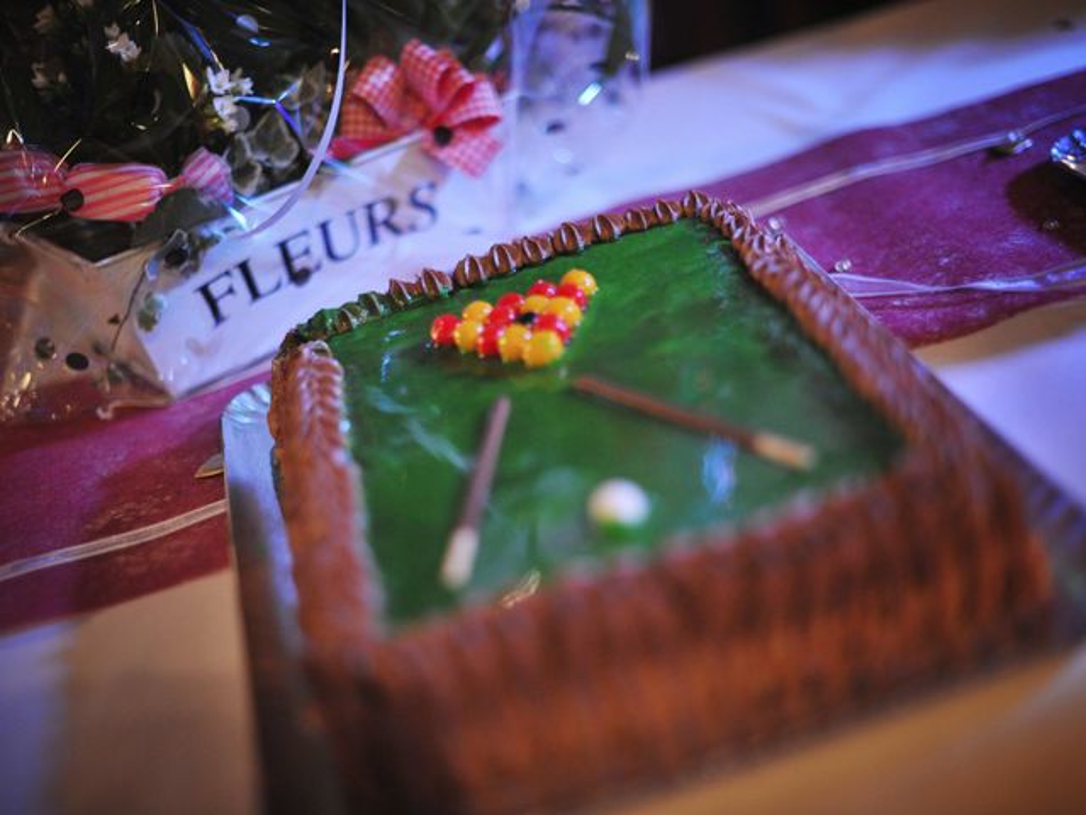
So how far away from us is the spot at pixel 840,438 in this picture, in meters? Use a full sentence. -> The camera is separated from the spot at pixel 840,438 by 0.477 meters.
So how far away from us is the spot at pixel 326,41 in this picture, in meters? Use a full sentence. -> The camera is separated from the spot at pixel 326,41 by 0.667 meters.
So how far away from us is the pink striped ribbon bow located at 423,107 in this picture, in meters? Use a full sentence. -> The camera is separated from the pink striped ribbon bow located at 423,107 by 0.703 meters.
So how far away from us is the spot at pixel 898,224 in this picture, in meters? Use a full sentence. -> The camera is separated from the spot at pixel 898,224 by 0.690 meters.
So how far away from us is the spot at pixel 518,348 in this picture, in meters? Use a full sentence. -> The camera is separated from the spot at pixel 518,348 by 0.552 meters.
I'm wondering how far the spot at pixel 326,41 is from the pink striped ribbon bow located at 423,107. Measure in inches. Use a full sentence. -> The Euclidean distance from the pink striped ribbon bow located at 423,107 to the spot at pixel 326,41 measures 2.6 inches.
